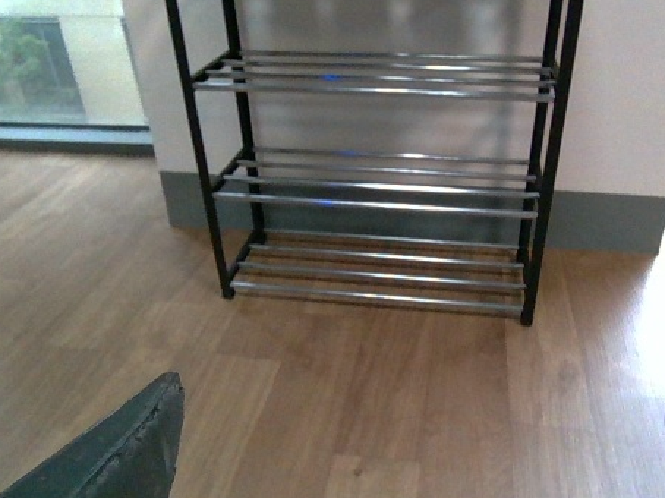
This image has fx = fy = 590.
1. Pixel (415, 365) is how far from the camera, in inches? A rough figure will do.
34
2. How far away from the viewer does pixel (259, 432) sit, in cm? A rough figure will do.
78
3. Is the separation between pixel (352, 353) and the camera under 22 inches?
Nope.
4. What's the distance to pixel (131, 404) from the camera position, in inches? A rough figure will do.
4
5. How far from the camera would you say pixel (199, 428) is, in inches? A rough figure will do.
32
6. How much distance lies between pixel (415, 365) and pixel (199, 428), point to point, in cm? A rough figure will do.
32
